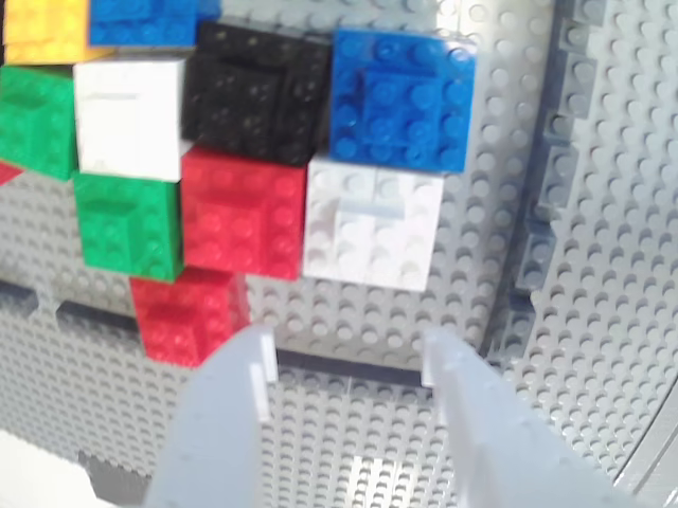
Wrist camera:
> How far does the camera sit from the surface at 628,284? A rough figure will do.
~0.17 metres
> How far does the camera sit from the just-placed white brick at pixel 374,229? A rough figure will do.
~0.13 metres
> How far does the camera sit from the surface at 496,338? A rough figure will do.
~0.17 metres
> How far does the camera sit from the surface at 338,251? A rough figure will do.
~0.14 metres
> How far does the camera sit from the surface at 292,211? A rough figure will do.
~0.14 metres
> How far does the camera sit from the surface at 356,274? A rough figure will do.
~0.14 metres
